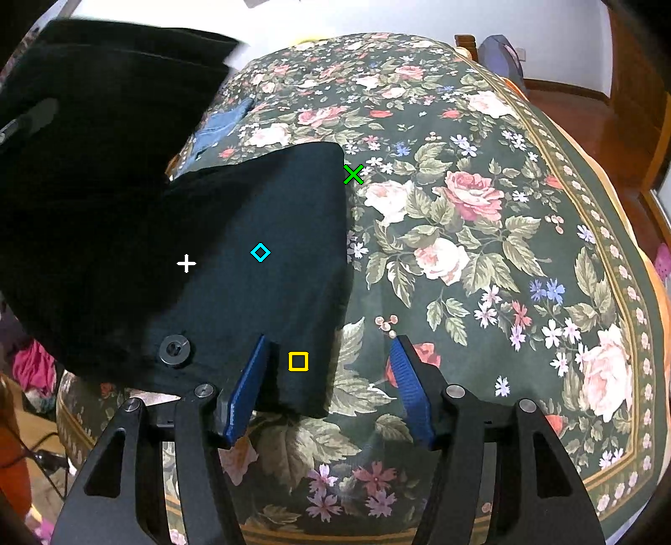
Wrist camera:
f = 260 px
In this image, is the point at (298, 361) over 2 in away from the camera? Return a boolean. true
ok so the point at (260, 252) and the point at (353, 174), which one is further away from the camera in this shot the point at (353, 174)
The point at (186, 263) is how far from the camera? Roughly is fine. roughly 6 in
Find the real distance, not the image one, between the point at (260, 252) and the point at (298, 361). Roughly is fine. roughly 3 in
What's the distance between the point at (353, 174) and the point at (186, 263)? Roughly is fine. roughly 6 in
